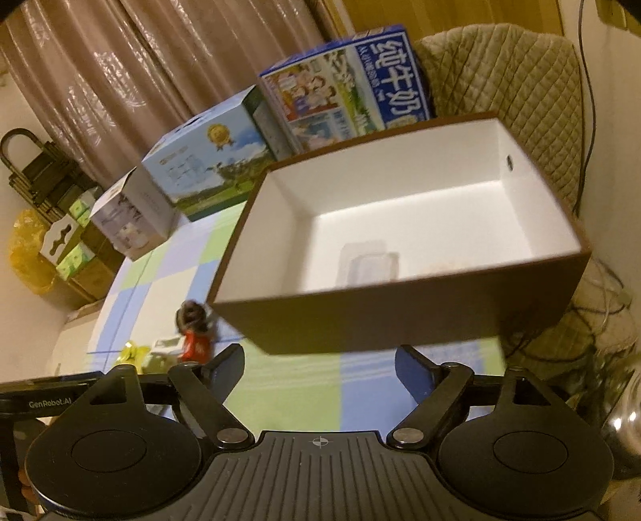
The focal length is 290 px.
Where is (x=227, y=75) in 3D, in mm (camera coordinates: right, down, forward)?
(-446, -985, 1174)

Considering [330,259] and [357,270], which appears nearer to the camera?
[357,270]

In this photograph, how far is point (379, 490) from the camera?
0.042m

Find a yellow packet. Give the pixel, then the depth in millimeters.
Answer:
[130,352], 396 millimeters

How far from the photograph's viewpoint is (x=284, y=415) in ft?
0.992

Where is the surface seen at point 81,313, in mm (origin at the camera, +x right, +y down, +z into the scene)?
(-1363, 205, 1315)

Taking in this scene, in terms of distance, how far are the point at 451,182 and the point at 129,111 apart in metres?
1.708

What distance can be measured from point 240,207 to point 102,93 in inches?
57.23

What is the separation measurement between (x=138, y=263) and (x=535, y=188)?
2.698ft

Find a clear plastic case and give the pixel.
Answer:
(369, 262)

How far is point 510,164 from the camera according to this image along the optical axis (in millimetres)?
305

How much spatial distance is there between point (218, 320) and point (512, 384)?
1.389 feet

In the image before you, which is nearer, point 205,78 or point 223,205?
point 223,205

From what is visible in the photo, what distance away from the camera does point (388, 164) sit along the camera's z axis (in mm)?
392

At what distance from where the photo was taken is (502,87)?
435mm

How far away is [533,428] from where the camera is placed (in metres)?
0.050

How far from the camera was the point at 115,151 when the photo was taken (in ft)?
4.644

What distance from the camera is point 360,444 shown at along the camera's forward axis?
0.055 metres

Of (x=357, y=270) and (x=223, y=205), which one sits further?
(x=223, y=205)
